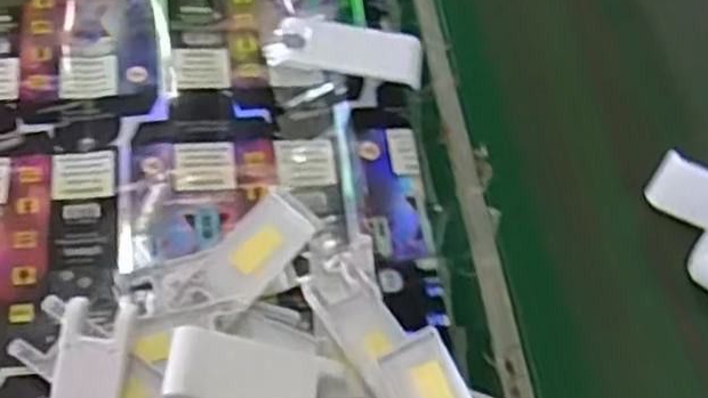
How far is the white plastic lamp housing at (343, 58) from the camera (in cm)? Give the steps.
Edges: (263, 47), (422, 72)
Actual size ~ 11.5 cm
Size in pixels = sqrt((422 - 263)**2 + (72 - 47)**2) = 161 px
Focal length ~ 860 px
Distance from the camera = focal length * actual size / size in pixels = 860 * 11.5 / 161 = 61.4 cm
